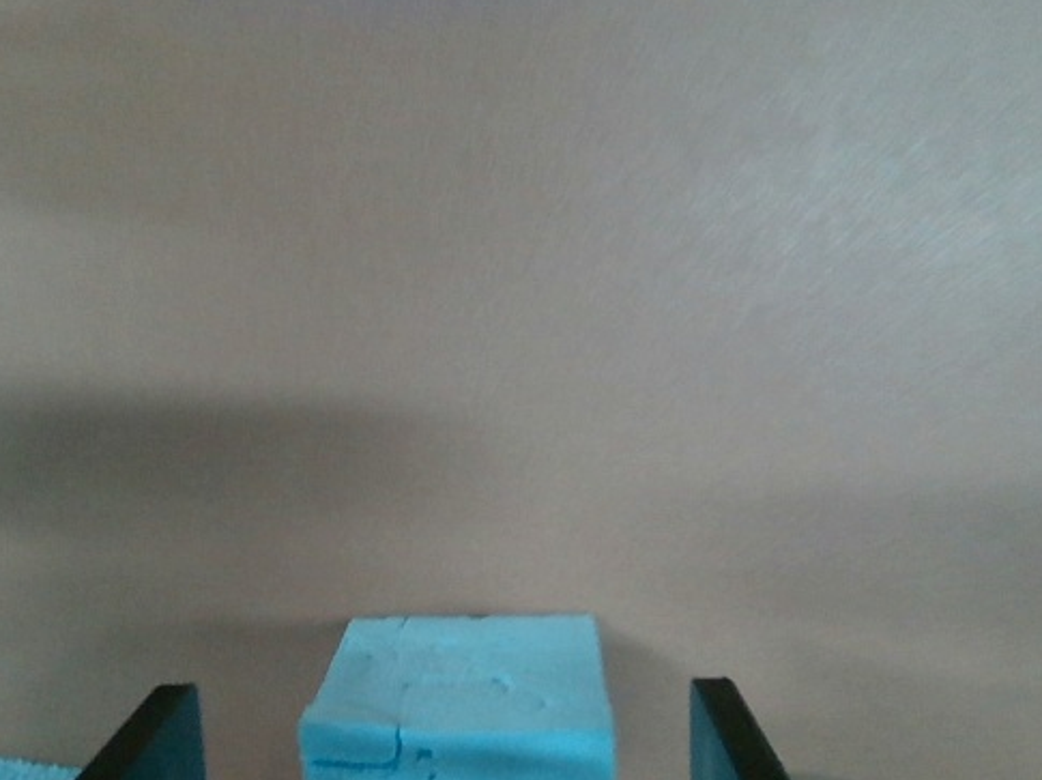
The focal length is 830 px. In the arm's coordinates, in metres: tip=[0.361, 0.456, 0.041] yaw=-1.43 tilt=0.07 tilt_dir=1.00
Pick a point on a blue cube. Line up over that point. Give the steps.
Blue cube: at (456, 763)
Spot straight below the gripper: (449, 690)
Gap right in the picture ≈ 0.003 m
Gap up in the picture ≈ -0.007 m
Picture right, in the arm's axes = (cos(yaw), sin(yaw)) = (cos(-1.43), sin(-1.43)) = (0.140, -0.990)
Picture up, in the arm's axes = (-sin(yaw), cos(yaw)) = (0.990, 0.140)
Move = gap right × picture right + gap up × picture up = 0.003 × (0.140, -0.990) + (-0.007) × (0.990, 0.140) = (-0.007, -0.004) m
New position = tip + move = (0.361, 0.456) + (-0.007, -0.004) = (0.354, 0.452) m
Distance to move = √((-0.007)² + (-0.004)²) = 0.008 m
Lined up already (within 0.02 m)? 0.008 < 0.02, so yes
